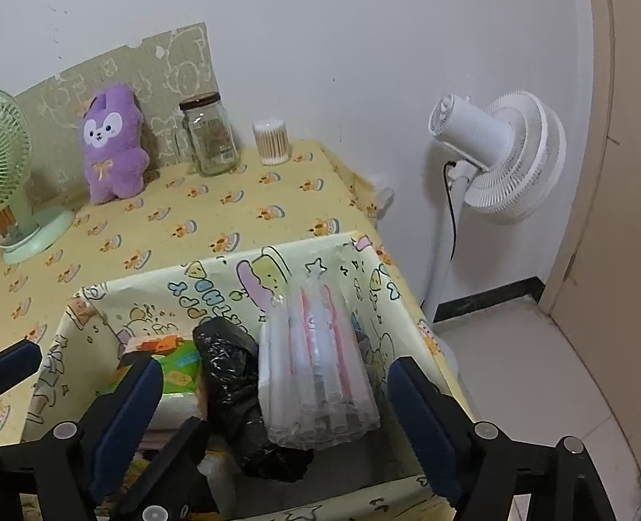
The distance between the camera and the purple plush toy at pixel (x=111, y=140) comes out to 497 millimeters.
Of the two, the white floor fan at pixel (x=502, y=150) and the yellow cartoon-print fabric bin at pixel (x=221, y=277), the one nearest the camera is the yellow cartoon-print fabric bin.
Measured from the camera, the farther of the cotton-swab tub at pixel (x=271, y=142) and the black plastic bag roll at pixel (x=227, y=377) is the cotton-swab tub.
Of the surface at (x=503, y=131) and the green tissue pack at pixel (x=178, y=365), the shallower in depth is the green tissue pack at pixel (x=178, y=365).
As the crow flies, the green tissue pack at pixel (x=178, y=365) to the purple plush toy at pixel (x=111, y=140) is 518 millimeters.
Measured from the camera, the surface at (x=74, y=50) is 443 millimeters away.
